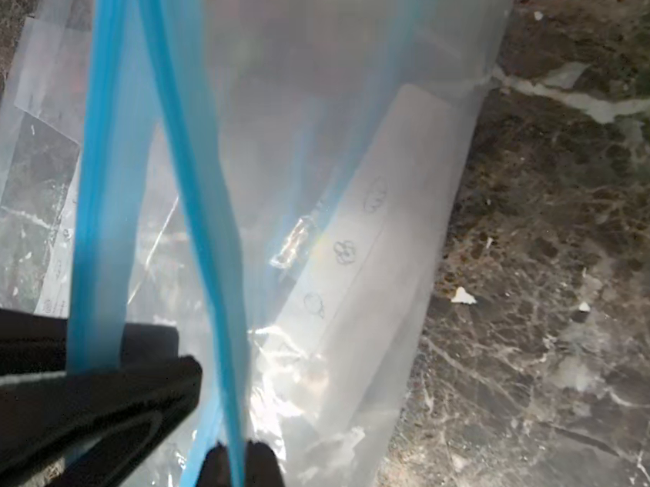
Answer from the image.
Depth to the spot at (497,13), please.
Around 8.2 inches.
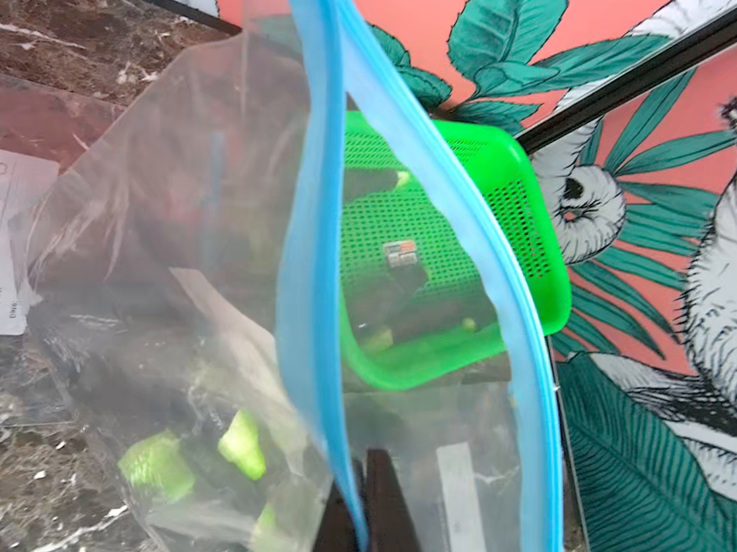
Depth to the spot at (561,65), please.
Around 26.4 inches.
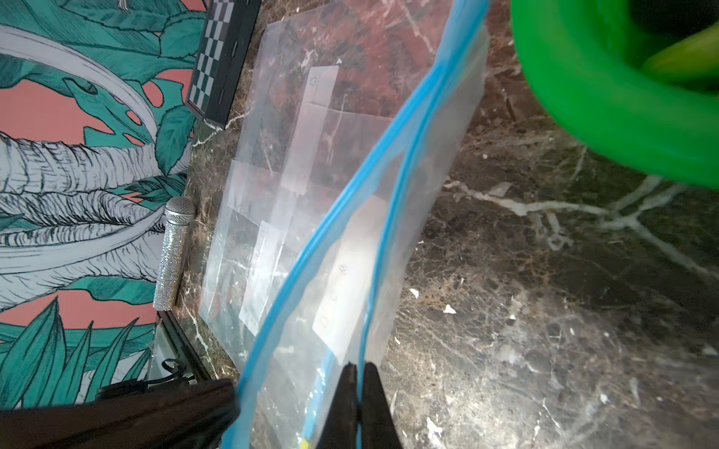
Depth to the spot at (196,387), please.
Around 4.1 inches.
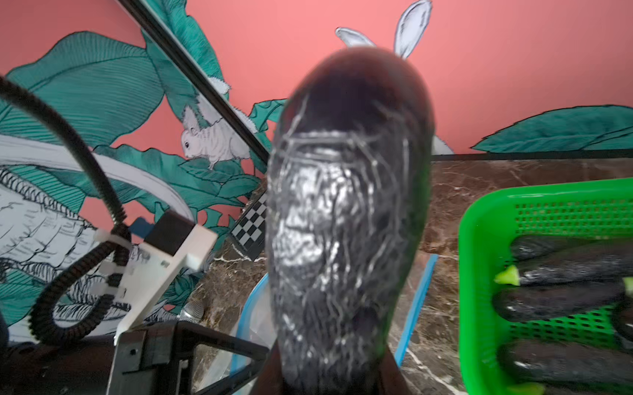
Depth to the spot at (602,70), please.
Around 12.7 inches.
